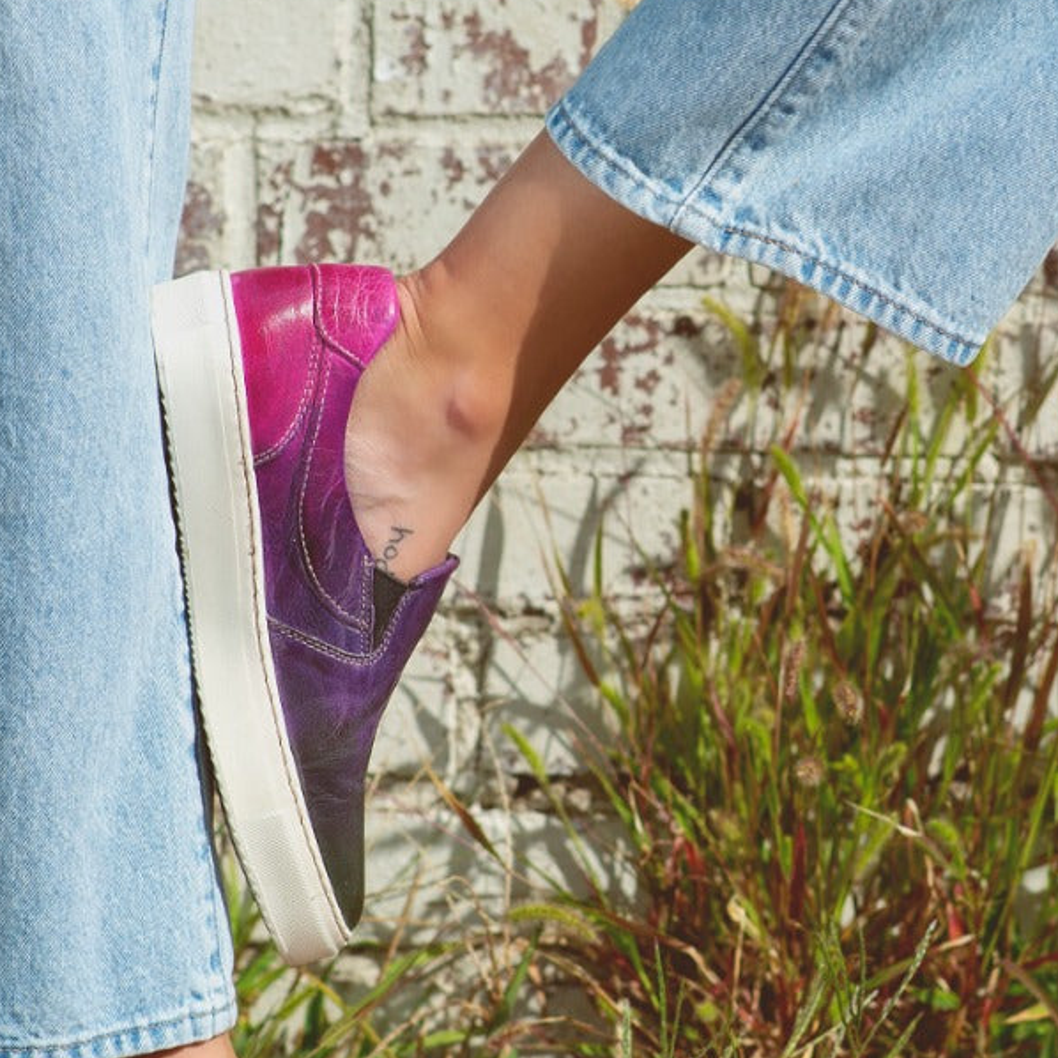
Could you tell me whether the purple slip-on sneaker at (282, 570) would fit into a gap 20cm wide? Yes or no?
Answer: yes
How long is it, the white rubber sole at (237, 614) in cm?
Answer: roughly 24.9cm
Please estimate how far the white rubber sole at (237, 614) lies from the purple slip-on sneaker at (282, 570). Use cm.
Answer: roughly 2.3cm
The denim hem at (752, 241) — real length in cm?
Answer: roughly 17.1cm
